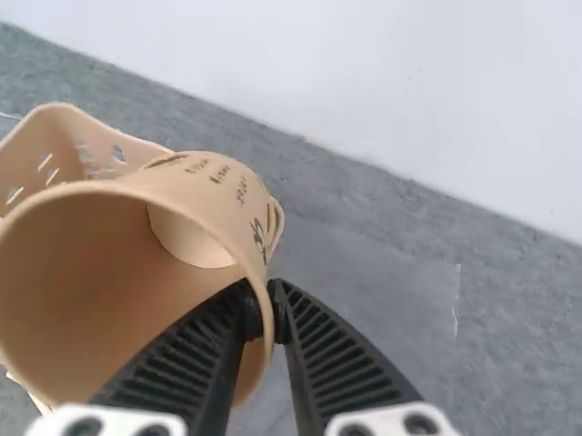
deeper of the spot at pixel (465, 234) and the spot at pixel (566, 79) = spot at pixel (465, 234)
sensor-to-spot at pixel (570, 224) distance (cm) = 48.3
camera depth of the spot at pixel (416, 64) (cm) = 36.1
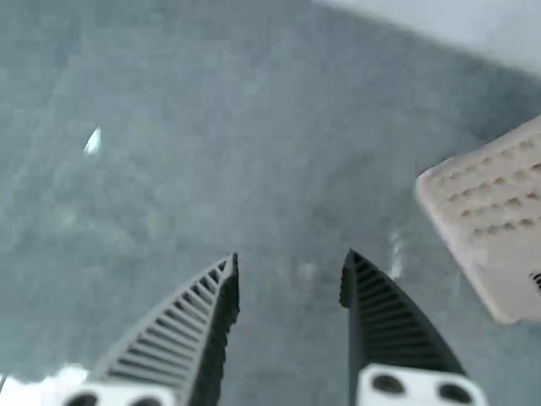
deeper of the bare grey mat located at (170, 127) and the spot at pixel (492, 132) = spot at pixel (492, 132)
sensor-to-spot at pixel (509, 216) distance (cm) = 25.3
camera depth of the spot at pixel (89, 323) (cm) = 24.4
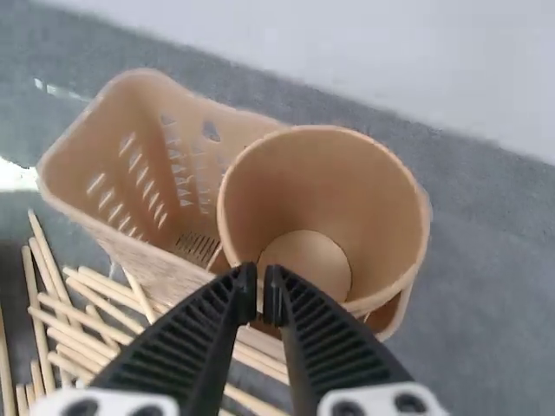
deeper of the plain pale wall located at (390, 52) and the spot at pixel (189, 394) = plain pale wall located at (390, 52)
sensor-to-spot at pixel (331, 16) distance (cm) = 32.3
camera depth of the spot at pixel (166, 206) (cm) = 26.8
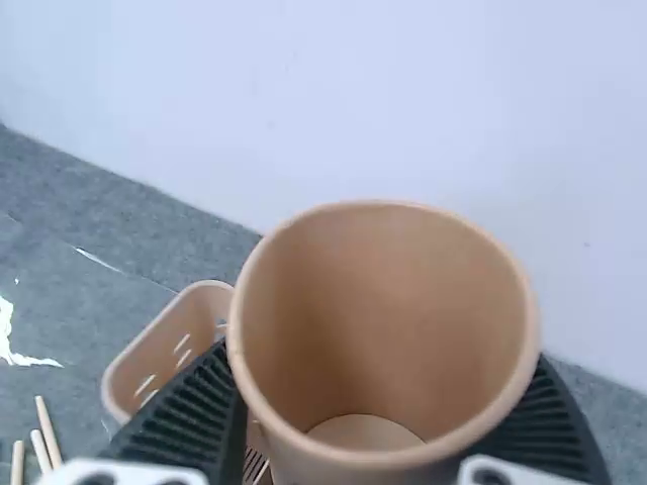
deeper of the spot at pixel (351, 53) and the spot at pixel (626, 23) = spot at pixel (351, 53)
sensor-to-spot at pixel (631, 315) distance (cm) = 38.2
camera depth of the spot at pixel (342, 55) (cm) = 31.6
